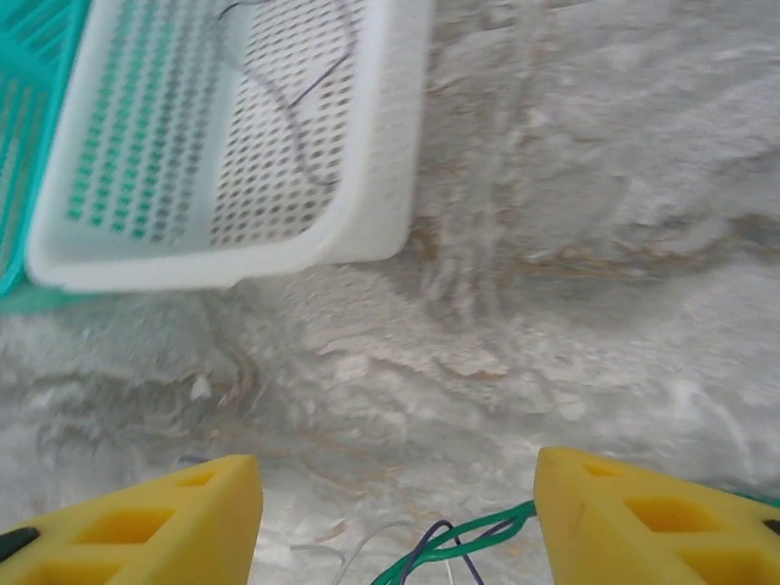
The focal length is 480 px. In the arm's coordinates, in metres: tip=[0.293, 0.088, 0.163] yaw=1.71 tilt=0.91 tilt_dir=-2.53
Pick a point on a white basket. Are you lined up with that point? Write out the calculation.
White basket: pixel (177, 189)
Spot straight below the gripper: (563, 461)
Error right in the image ≈ -0.241 m
Error up in the image ≈ 0.196 m
Image right, in the arm's axes = (cos(yaw), sin(yaw)) = (cos(1.71), sin(1.71)) = (-0.139, 0.990)
Image up, in the arm's axes = (-sin(yaw), cos(yaw)) = (-0.990, -0.139)
Move = error right × image right + error up × image up = -0.241 × (-0.139, 0.990) + 0.196 × (-0.990, -0.139) = (-0.161, -0.266) m
Target = tip + move = (0.293, 0.088) + (-0.161, -0.266) = (0.132, -0.178) m
Length of the move = √((-0.161)² + (-0.266)²) = 0.311 m
Lined up (within 0.02 m)? 0.311 ≥ 0.02, so no
